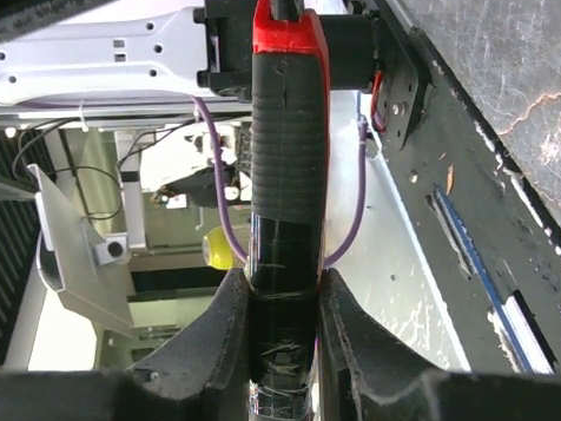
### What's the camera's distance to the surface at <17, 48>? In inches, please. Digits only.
15.6

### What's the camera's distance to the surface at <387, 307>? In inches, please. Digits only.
18.2

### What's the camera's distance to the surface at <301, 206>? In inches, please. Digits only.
4.3

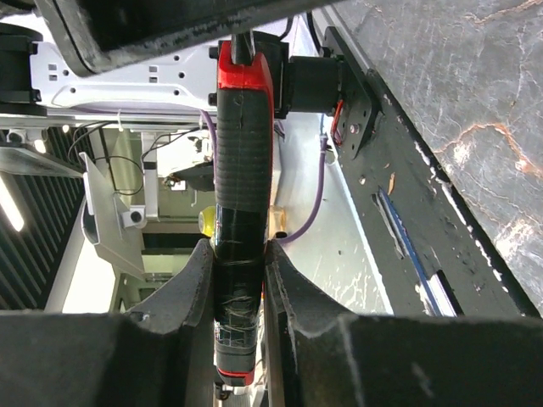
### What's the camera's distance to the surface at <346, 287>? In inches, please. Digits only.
16.6

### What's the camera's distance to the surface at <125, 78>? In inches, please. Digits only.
14.6

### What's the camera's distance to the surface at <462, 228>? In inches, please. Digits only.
9.3

